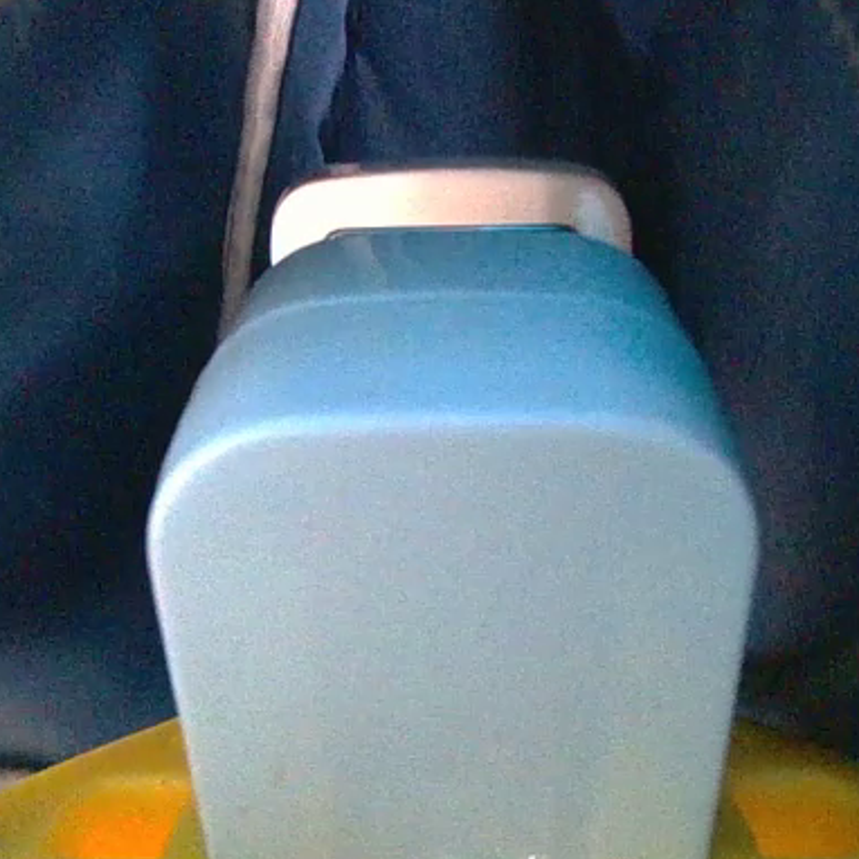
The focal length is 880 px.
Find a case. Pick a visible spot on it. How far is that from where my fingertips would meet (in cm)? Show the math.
Where the fingertips would meet: pixel (459, 738), depth ~ 9.3 cm
Case: pixel (455, 606), depth ~ 4.8 cm
Ahead = object depth - fingertip depth = 4.8 - 9.3 = -4.5 cm
Right of the fingertips ~ -0.1 cm
Down from the fingertips ~ -2.4 cm
Total distance = sqrt(ahead**2 + right**2 + down**2) = sqrt((-4.5)**2 + (-0.1)**2 + (-2.4)**2) = 5.1 cm
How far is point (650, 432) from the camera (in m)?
0.045
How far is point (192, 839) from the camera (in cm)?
6.2
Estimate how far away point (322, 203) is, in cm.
7.0
